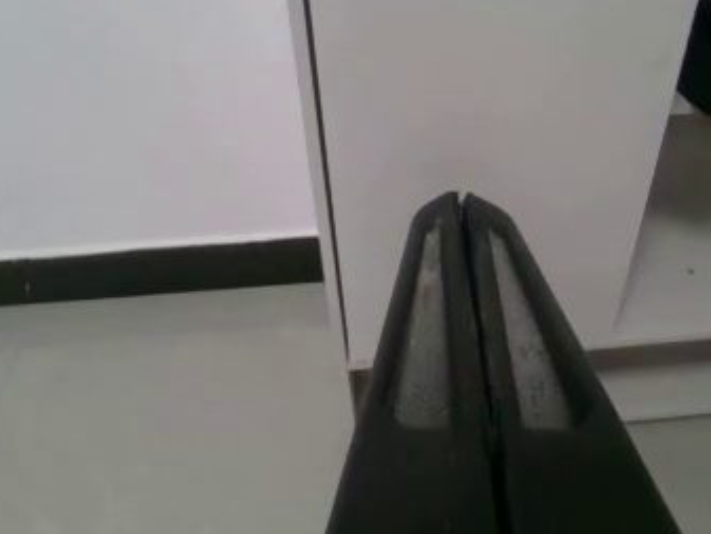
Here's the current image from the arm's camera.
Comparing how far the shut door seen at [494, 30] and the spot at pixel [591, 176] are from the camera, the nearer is the shut door seen at [494, 30].
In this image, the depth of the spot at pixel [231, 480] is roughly 27.8 in.
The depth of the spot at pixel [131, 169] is 30.3 in.
